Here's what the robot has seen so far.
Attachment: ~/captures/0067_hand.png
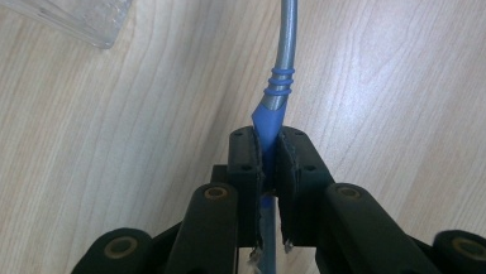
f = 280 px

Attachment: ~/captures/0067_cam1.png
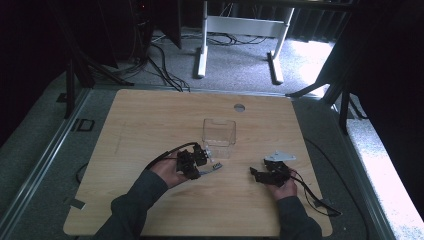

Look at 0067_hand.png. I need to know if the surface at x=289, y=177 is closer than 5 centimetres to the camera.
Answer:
no
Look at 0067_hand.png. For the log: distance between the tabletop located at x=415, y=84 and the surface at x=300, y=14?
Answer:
That's roughly 7.3 centimetres.
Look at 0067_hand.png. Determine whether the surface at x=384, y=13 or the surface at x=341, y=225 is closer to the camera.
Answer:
The nearer one is the surface at x=341, y=225.
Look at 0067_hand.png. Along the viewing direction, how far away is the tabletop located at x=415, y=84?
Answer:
Estimated at 14.8 centimetres.
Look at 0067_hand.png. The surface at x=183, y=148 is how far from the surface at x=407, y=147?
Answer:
Straight line: 12.3 centimetres.
